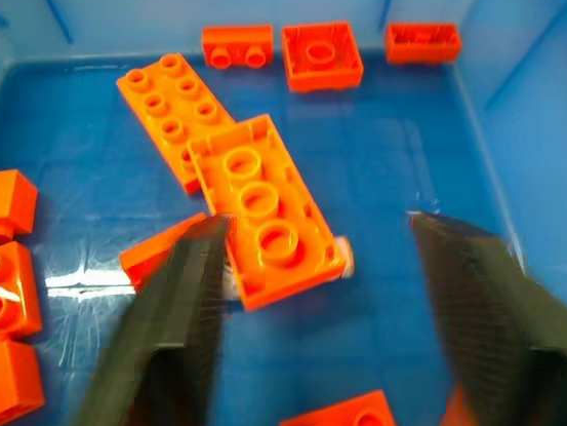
Q1. What depth would a depth sensor at the camera report for the spot at pixel (x=473, y=153)? Answer in a sentence.
A1. The range from the camera to the spot at pixel (x=473, y=153) is 173mm.

Q2. Work out how far the spot at pixel (x=77, y=323) is from the camera's viewpoint. Answer in a sentence.
A2. The estimated depth of the spot at pixel (x=77, y=323) from the camera is 134mm.

Q3. Please give distance of the spot at pixel (x=9, y=373) from the spot at pixel (x=77, y=323). Answer in a sentence.
A3. The distance separating the spot at pixel (x=9, y=373) and the spot at pixel (x=77, y=323) is roughly 25mm.

